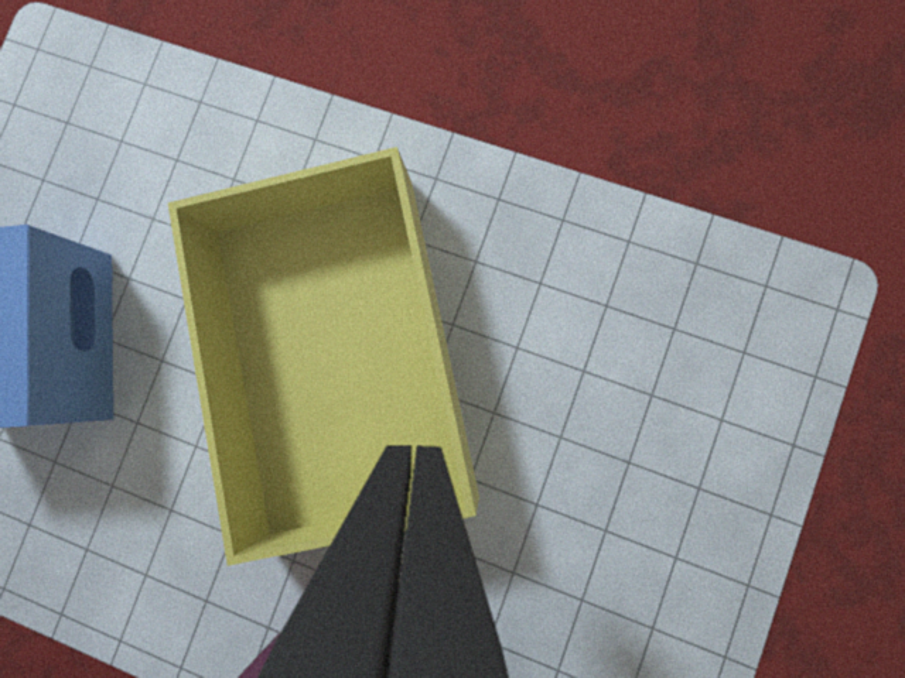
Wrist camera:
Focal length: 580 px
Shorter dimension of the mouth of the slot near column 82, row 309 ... 1.4 cm
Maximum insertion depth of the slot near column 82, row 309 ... 0.9 cm
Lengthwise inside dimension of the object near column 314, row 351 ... 12.9 cm
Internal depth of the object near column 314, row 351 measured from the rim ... 3.2 cm
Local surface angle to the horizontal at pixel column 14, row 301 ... 0°
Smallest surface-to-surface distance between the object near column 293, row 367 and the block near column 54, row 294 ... 4.7 cm
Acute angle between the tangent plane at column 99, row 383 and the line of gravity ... 0°
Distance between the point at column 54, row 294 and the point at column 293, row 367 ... 9.2 cm
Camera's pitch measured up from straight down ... 7°
